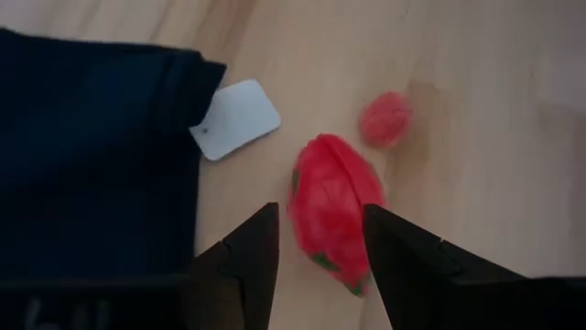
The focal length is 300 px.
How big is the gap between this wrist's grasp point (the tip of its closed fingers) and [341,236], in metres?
0.015

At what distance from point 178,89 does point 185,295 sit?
0.123 m

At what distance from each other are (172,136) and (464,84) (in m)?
0.189

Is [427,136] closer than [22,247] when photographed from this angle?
No

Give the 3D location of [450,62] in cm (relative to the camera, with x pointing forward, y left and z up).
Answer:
(20.2, -10.7, 7.2)

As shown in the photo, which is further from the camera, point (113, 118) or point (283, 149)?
point (283, 149)

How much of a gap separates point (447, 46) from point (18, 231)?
265mm

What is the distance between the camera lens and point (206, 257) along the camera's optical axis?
6.6cm

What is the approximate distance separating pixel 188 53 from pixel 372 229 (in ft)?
0.390

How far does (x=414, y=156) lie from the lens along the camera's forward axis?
183 mm

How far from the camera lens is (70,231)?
134mm

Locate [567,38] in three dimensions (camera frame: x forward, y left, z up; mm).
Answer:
(223, -207, 98)

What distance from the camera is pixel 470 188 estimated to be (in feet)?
0.606

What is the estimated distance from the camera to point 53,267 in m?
0.130

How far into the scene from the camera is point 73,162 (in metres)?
0.129

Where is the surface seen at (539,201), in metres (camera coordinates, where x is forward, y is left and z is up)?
(0.191, -0.159, -0.022)

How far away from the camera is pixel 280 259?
0.158 m

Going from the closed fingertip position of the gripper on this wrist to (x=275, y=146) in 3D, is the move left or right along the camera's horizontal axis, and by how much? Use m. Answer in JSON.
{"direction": "left", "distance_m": 0.021}

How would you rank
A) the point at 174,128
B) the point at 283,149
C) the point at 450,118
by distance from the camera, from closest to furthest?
the point at 174,128, the point at 283,149, the point at 450,118

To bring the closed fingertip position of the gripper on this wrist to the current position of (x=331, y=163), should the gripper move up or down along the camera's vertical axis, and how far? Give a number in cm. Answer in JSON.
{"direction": "up", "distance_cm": 2.1}

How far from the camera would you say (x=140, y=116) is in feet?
0.438

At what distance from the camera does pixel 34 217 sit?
0.428ft

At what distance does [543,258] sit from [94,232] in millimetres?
253

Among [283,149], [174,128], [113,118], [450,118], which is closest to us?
[113,118]

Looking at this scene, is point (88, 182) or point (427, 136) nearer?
point (88, 182)

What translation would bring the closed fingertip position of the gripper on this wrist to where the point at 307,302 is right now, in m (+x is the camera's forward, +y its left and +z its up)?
(0.046, 0.004, -0.052)
